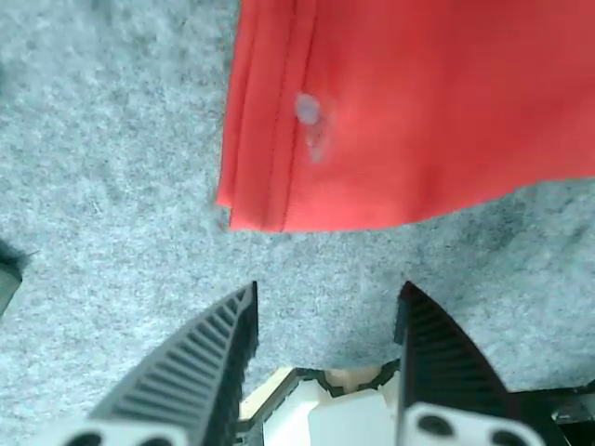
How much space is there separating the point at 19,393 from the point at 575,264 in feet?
0.955

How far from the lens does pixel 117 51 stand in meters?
0.130

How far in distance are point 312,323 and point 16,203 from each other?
0.441ft

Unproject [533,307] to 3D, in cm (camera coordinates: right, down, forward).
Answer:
(12.7, 4.5, 22.6)

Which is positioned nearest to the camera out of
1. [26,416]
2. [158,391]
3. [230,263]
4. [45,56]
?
[158,391]

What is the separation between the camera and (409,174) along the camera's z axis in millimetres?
162

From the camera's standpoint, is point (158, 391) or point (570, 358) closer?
point (158, 391)

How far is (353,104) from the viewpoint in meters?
0.144

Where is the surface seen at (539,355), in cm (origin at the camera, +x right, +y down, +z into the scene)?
(14.7, 7.9, 25.3)

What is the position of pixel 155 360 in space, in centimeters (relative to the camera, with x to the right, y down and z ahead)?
(-3.1, 3.0, 9.3)

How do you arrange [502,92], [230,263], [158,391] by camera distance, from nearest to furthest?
[158,391]
[502,92]
[230,263]

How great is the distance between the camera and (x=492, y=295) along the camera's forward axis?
216mm

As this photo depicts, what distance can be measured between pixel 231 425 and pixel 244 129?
91 mm

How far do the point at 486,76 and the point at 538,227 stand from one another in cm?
8.4

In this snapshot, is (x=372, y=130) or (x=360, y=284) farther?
(x=360, y=284)

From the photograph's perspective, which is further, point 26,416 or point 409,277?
point 26,416

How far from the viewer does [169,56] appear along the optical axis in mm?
132

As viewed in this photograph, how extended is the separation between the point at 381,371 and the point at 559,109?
169 millimetres

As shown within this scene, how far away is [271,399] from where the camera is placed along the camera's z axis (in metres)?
0.251

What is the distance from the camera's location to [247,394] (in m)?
0.233

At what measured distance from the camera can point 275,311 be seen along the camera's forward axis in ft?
0.656

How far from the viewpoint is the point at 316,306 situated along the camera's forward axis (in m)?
0.200

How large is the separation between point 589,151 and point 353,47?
102 mm
